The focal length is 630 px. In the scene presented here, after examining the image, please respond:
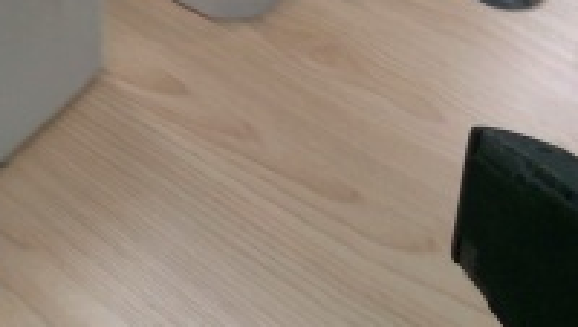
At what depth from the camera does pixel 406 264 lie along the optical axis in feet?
0.791

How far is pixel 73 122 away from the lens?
24.5cm

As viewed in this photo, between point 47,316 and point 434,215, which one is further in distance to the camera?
point 434,215

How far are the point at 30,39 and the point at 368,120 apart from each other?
14.2 cm

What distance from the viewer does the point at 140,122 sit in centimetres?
25.1

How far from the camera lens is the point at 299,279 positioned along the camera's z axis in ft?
0.753

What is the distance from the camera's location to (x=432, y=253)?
24.6 centimetres

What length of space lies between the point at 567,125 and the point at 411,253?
99mm

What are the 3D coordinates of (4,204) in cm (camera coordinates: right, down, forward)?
(-10.6, 1.6, 22.2)

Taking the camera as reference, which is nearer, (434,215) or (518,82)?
(434,215)

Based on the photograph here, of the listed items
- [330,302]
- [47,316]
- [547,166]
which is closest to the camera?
[547,166]

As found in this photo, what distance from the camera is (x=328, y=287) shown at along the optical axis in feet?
0.755

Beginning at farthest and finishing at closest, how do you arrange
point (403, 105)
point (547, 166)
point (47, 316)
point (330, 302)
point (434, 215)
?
1. point (403, 105)
2. point (434, 215)
3. point (330, 302)
4. point (47, 316)
5. point (547, 166)

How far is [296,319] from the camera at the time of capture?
222 millimetres

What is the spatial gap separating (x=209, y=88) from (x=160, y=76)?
2.2 centimetres

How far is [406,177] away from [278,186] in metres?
0.051

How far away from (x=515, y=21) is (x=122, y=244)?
216 millimetres

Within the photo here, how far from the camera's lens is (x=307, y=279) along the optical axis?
0.230m

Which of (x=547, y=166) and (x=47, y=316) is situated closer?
(x=547, y=166)

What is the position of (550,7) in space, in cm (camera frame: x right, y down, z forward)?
(12.5, -7.7, 33.0)

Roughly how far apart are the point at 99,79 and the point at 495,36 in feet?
0.607

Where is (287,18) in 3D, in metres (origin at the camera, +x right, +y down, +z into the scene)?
(-0.001, -0.068, 0.296)

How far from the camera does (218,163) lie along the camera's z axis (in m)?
0.248
